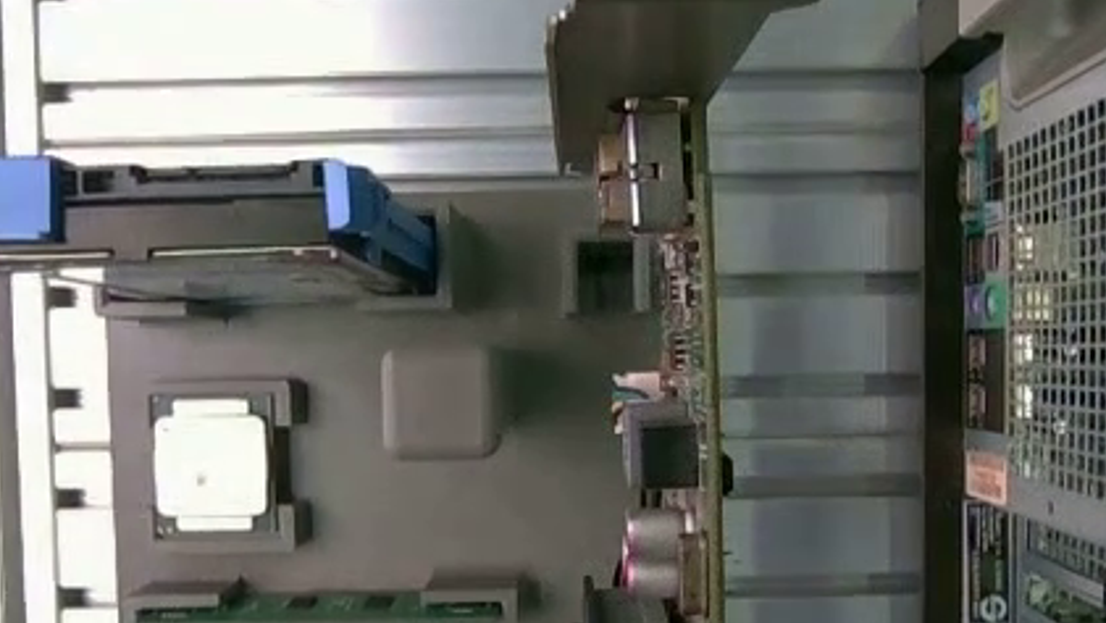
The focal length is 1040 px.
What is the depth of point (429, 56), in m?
0.402
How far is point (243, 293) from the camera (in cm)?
34.7
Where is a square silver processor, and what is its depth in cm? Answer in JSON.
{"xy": [214, 484], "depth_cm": 38.8}
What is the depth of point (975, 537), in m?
0.393
